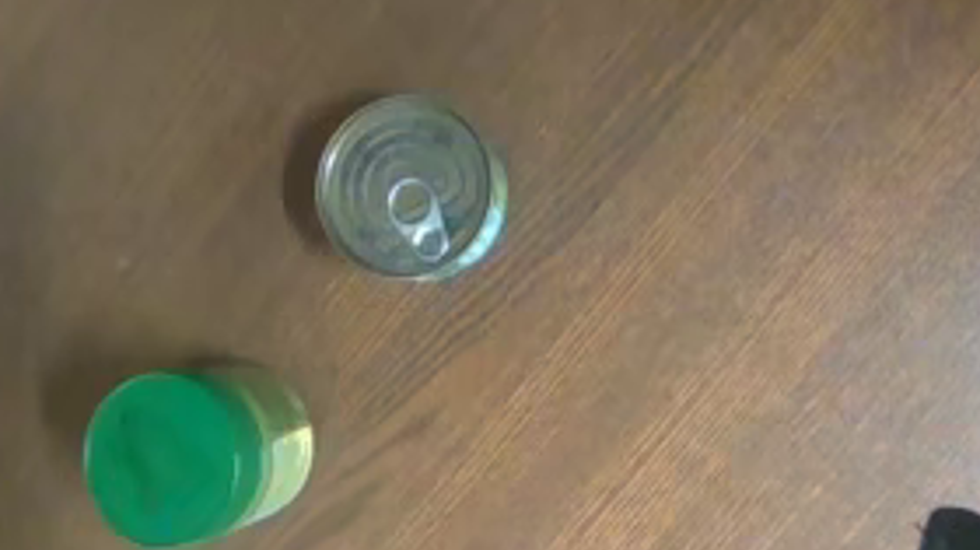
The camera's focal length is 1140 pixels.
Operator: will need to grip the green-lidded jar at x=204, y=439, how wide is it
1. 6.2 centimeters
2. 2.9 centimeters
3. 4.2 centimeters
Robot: 1.
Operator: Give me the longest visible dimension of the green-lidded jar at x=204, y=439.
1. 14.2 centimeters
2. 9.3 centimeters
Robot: 2.
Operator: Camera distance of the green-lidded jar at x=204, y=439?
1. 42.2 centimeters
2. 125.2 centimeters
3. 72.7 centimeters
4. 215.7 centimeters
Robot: 1.
